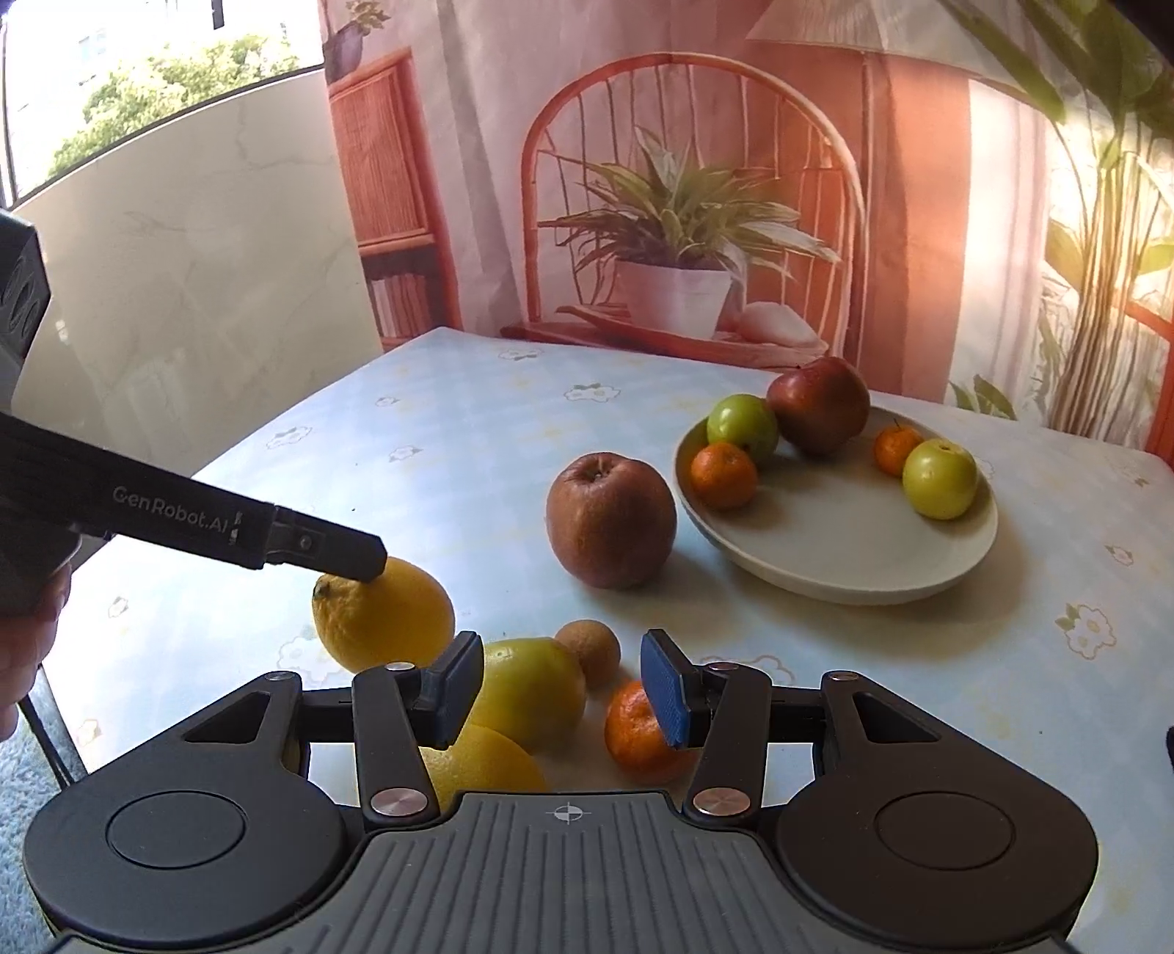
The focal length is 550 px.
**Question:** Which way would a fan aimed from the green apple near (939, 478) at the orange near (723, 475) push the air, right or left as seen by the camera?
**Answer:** left

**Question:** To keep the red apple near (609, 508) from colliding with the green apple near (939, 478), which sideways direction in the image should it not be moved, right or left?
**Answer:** right

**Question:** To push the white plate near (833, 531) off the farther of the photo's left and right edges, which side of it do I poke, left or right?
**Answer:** right

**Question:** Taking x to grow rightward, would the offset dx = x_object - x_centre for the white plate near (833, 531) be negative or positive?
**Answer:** positive

